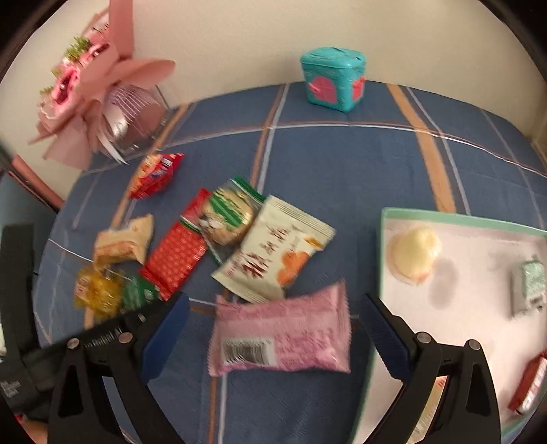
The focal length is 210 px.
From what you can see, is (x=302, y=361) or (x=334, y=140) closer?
(x=302, y=361)

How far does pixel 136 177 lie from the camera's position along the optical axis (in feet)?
0.738

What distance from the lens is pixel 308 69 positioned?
222 millimetres

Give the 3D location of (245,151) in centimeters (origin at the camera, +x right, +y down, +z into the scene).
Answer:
(-3.4, -10.6, 25.3)

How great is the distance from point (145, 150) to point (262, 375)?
423mm

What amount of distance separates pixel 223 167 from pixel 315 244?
157mm

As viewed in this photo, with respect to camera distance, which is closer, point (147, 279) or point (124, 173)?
point (147, 279)

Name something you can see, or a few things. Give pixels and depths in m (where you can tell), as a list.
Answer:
- bun (415, 256): 0.128 m
- tray (462, 219)
- pink pack (280, 336): 0.123 m

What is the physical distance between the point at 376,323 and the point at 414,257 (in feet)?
0.254

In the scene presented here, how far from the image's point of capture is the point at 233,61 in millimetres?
301

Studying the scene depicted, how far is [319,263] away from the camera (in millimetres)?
175

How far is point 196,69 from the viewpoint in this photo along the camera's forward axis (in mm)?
313

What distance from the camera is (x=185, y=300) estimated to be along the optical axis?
10.0cm

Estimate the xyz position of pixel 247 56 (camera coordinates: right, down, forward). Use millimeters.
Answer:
(-48, -339, 291)

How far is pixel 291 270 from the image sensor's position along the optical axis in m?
0.160

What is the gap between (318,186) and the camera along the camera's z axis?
20.7cm

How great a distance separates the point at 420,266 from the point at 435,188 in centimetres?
10.9

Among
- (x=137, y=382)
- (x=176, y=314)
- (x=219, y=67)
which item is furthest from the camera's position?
(x=219, y=67)
